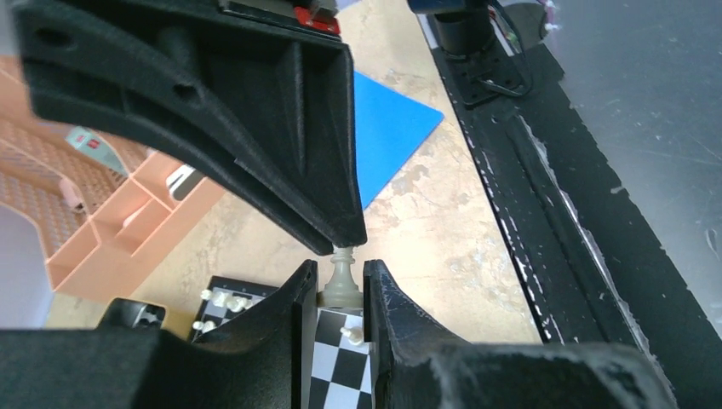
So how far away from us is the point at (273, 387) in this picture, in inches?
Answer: 3
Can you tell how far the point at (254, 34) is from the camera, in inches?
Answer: 5
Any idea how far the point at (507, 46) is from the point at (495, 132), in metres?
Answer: 0.13
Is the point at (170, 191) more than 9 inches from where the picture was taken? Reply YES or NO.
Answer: YES
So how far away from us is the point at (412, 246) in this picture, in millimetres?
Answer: 392
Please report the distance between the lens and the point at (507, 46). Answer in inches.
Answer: 18
